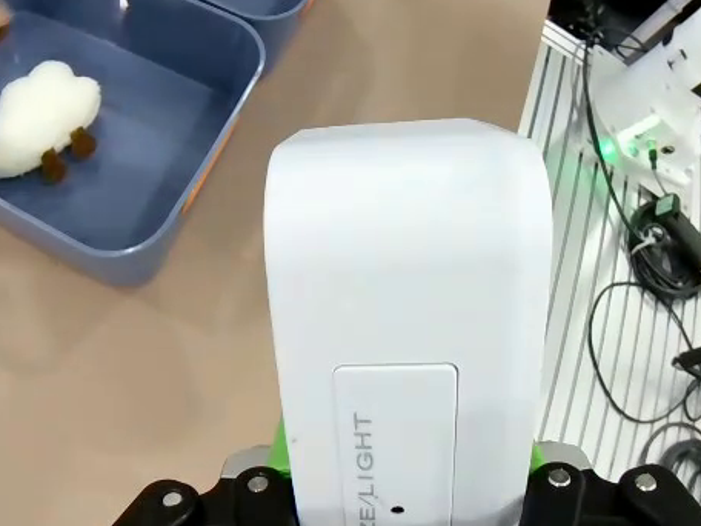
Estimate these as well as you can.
Euclidean the spot at pixel <152, 469>–the spot at pixel <19, 383> (m) = 0.11
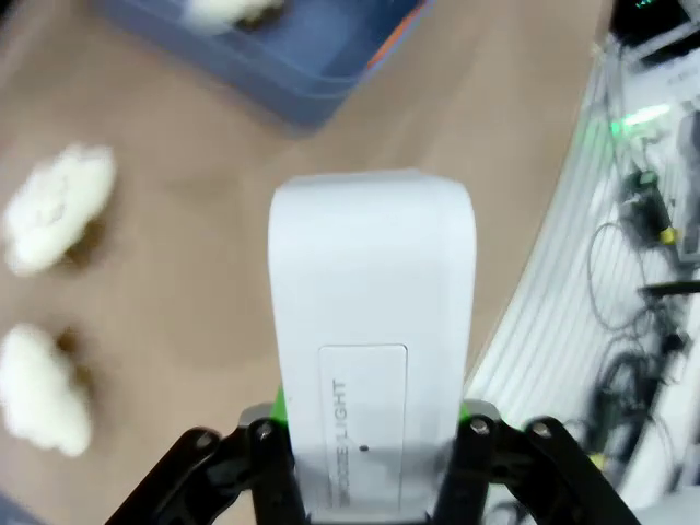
Euclidean the spot at pixel <325, 336>–the spot at pixel <26, 149> (m) = 0.35
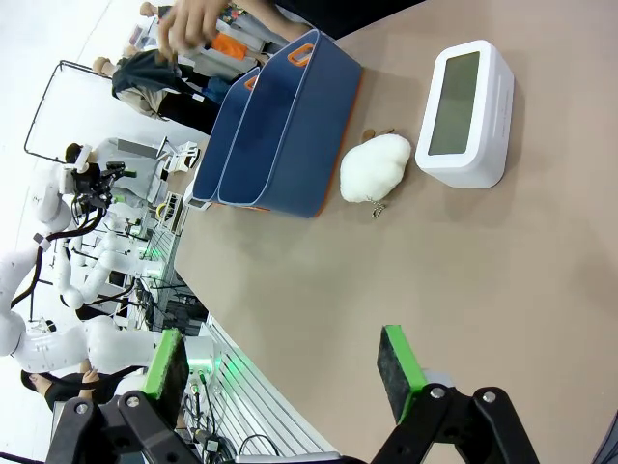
Euclidean the spot at pixel <63, 38>–the spot at pixel <92, 42> (m) = 0.34
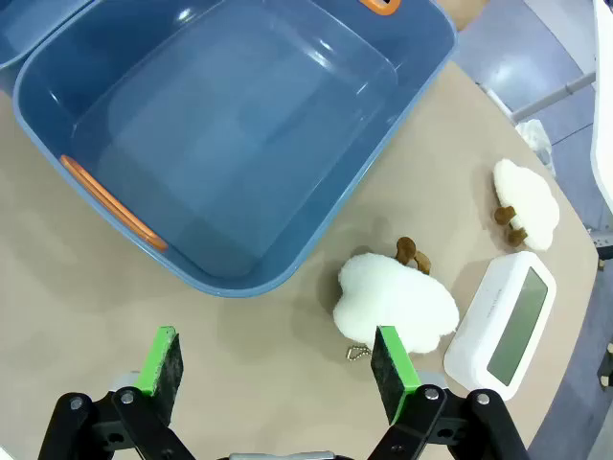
Euclidean the spot at pixel <266, 123>–the spot at pixel <150, 164> (m) = 0.09
